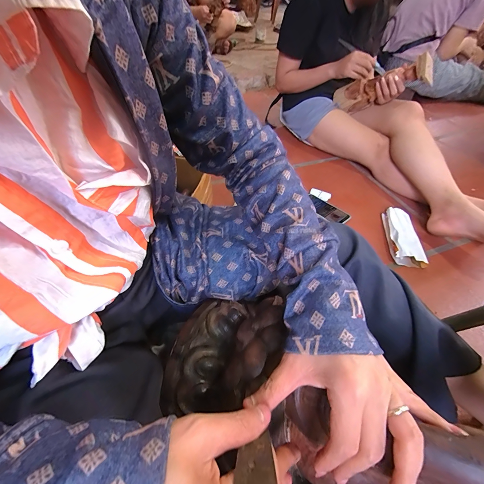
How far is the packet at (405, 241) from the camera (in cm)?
71.0
